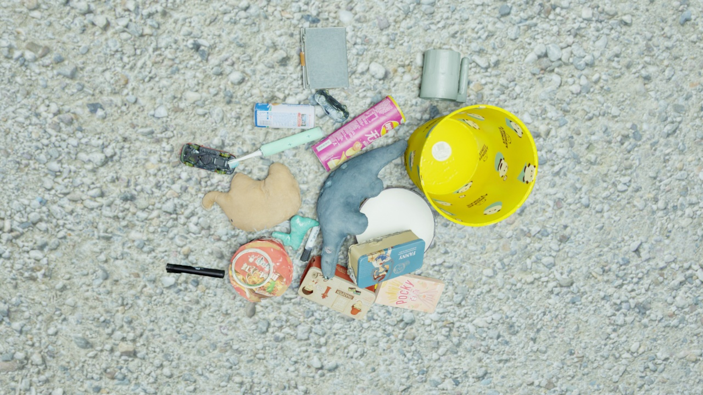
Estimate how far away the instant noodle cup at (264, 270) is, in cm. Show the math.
Endpoints: (228, 270), (293, 270)
Actual size ≈ 14.6 cm
Size in pixels = 293 - 228 = 65 px
Focal length ≈ 500 px
Depth = focal length · actual size / size in pixels = 500 · 14.6 / 65 = 112.3 cm
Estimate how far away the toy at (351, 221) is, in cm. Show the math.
Endpoints: (394, 142), (327, 279)
Actual size ≈ 34.0 cm
Size in pixels = √((394 - 327)² + (279 - 142)²) = 153 px
Depth = focal length · actual size / size in pixels = 500 · 34.0 / 153 = 111.1 cm
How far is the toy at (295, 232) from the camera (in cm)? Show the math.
Endpoints: (309, 217), (284, 246)
Actual size ≈ 8.6 cm
Size in pixels = √((309 - 284)² + (246 - 217)²) = 38 px
Depth = focal length · actual size / size in pixels = 500 · 8.6 / 38 = 113.2 cm
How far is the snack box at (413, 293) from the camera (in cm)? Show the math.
Endpoints: (377, 285), (440, 296)
Actual size ≈ 15.2 cm
Size in pixels = √((440 - 377)² + (296 - 285)²) = 64 px
Depth = focal length · actual size / size in pixels = 500 · 15.2 / 64 = 118.8 cm
